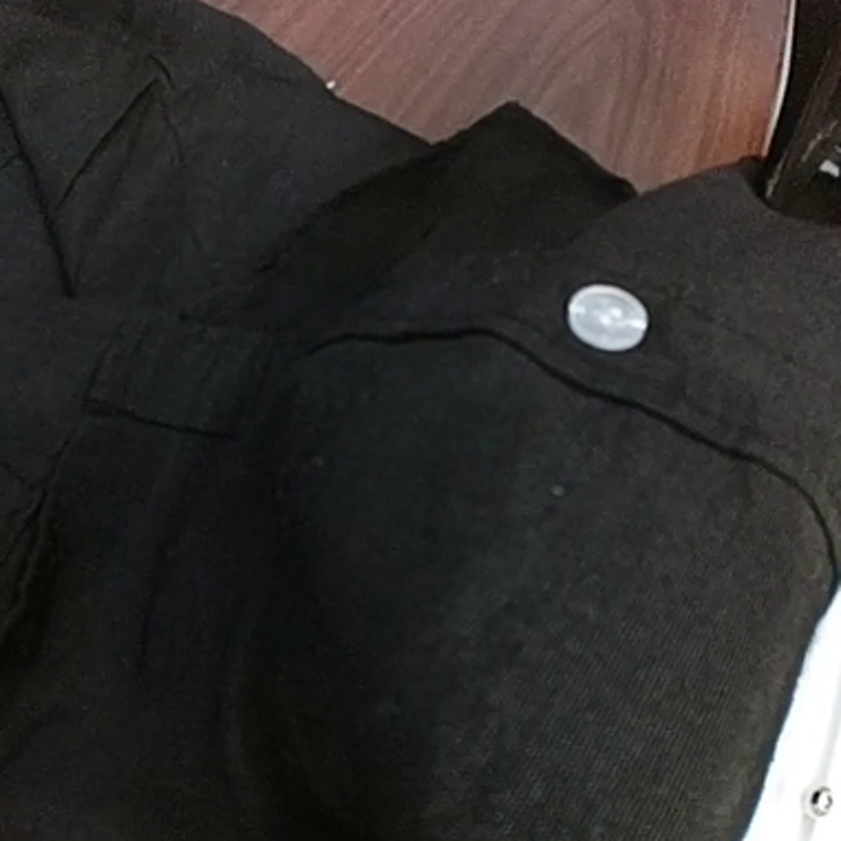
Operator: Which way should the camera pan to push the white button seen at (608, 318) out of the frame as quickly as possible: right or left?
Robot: left
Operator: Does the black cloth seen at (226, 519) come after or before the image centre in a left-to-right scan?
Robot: before
